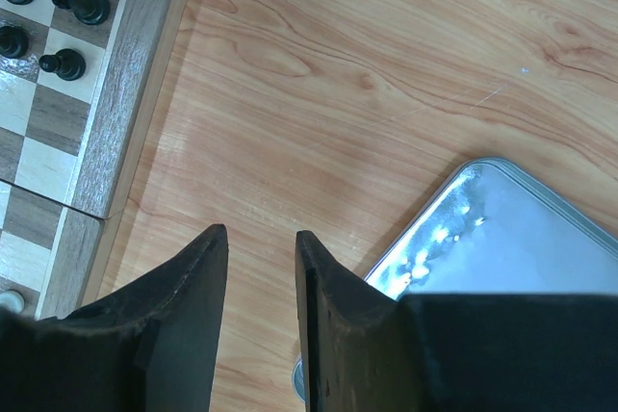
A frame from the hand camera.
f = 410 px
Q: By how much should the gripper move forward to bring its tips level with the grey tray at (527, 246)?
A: Looks like 4.3 cm.
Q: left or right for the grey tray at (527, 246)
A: My answer: right.
